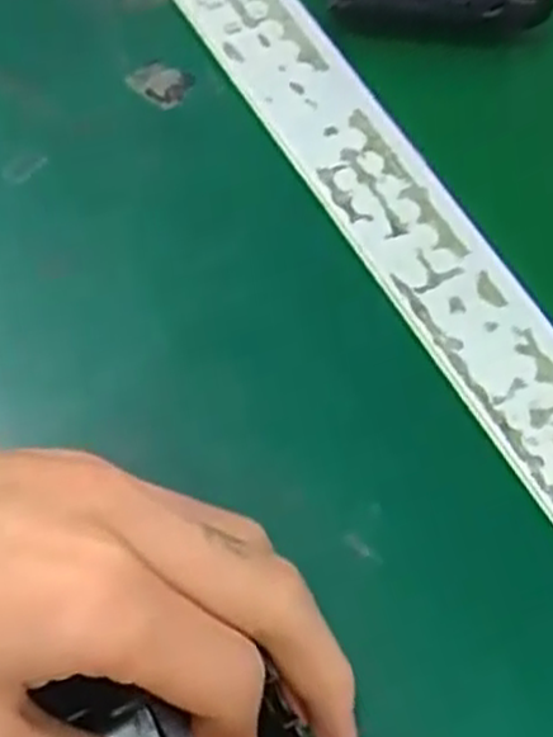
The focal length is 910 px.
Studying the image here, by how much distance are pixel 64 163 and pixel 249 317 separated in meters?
0.082

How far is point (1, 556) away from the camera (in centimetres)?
17.0

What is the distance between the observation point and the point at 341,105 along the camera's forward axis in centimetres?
32.8

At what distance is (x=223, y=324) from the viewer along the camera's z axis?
0.961 feet

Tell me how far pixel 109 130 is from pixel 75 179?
2.3 centimetres

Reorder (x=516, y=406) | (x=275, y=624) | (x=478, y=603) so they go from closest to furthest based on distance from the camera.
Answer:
(x=275, y=624) < (x=478, y=603) < (x=516, y=406)

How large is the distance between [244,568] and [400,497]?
0.082 meters

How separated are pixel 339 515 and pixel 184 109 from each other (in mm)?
152

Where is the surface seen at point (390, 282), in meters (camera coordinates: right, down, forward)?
(0.037, -0.028, 0.301)

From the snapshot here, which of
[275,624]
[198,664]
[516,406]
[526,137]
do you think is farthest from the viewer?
[526,137]

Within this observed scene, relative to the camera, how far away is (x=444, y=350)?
293mm

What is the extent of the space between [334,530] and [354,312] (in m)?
0.073

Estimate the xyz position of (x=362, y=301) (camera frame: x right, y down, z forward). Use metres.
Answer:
(0.027, -0.021, 0.298)

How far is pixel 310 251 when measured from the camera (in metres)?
0.307

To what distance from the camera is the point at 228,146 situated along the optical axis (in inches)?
12.51

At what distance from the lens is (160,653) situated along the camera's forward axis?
17.9 centimetres

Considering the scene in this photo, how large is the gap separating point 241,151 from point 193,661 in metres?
0.190

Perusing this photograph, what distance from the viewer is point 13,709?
0.182 meters

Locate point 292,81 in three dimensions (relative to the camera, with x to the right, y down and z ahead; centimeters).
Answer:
(0.5, -10.1, 33.0)

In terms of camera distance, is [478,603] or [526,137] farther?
[526,137]

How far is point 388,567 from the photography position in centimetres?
26.0

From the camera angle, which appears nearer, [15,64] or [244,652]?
[244,652]
